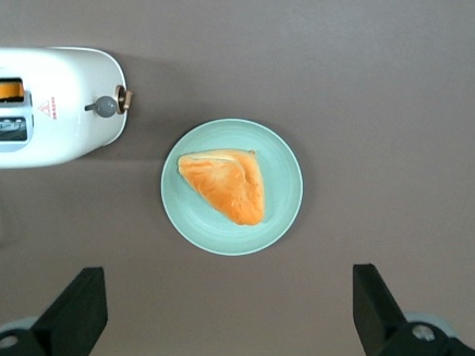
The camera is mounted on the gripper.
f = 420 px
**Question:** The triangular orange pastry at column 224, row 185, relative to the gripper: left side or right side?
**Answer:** left

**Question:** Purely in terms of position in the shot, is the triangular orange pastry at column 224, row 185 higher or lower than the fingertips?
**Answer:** higher

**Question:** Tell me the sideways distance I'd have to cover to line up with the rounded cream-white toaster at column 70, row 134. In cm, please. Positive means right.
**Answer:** -19.1

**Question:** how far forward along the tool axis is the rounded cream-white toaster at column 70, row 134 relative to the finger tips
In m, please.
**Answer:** 0.287

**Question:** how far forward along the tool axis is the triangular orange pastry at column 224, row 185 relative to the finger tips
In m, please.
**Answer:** 0.399

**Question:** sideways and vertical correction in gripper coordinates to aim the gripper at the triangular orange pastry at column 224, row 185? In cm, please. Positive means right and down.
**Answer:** [-3.9, 8.8]

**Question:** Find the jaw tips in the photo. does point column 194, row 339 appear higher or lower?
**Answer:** lower

